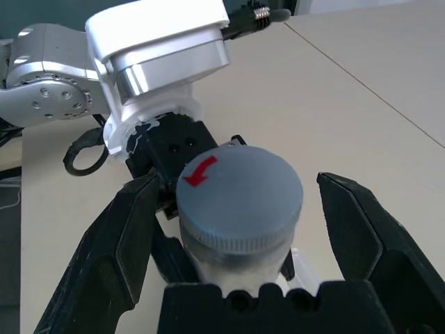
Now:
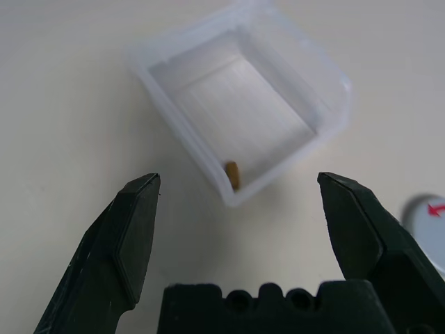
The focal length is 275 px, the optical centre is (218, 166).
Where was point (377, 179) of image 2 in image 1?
out of view
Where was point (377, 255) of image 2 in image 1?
on the gripper
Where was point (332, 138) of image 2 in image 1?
out of view
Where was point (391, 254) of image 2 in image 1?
on the gripper
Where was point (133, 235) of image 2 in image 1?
on the gripper
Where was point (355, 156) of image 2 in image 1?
out of view
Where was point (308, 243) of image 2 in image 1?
out of view
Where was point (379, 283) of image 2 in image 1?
on the gripper
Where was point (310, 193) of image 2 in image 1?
out of view
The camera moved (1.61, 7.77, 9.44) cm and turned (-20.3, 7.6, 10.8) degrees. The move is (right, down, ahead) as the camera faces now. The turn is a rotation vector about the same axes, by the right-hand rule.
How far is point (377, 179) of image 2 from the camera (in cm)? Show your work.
Same point in image 1: out of view, so can't triangulate
Depth ≈ 19.4 cm
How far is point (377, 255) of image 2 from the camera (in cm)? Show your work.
Same point in image 1: it moves with the camera, so can't triangulate
Depth ≈ 7.8 cm
